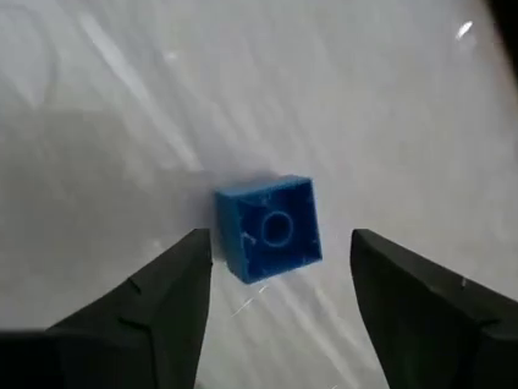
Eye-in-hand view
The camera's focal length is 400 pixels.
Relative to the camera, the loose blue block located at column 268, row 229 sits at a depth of 14.7 cm.
